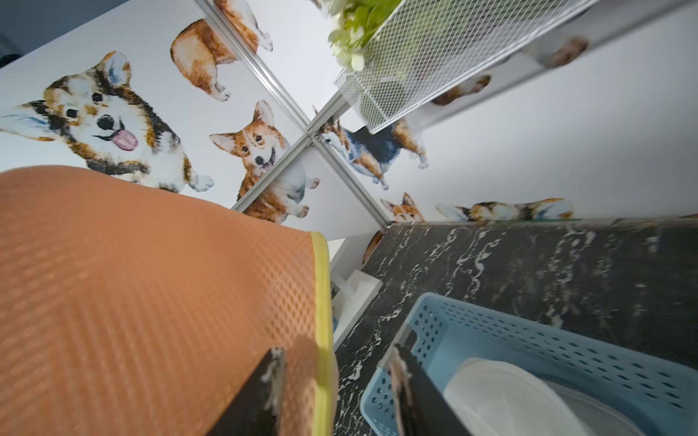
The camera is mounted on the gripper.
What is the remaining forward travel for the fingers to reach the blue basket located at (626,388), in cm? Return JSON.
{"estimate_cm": 9.5}
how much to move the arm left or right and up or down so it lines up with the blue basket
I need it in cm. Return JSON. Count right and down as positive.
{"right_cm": 29.9, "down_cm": 17.1}
